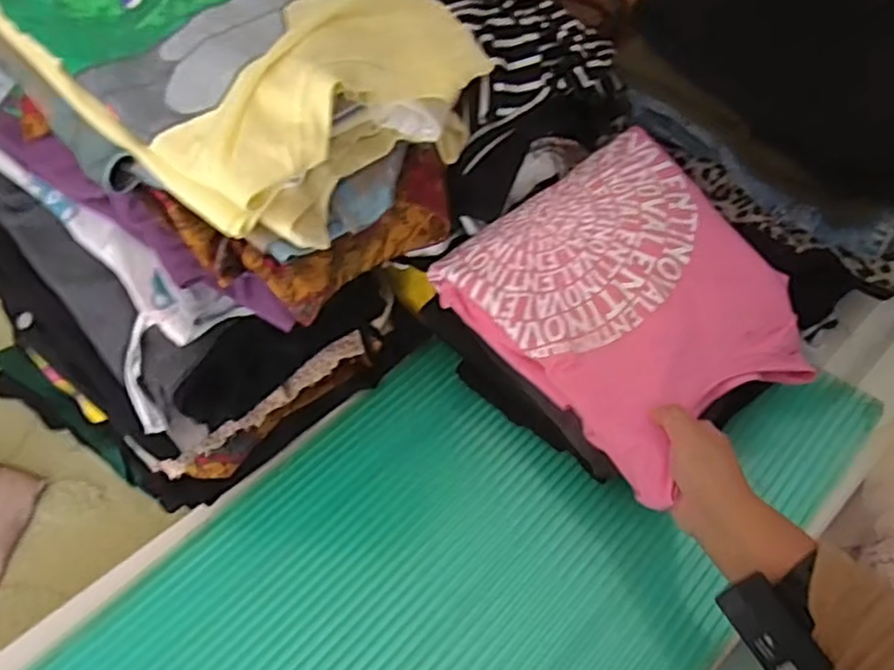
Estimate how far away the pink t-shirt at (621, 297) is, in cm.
61.6
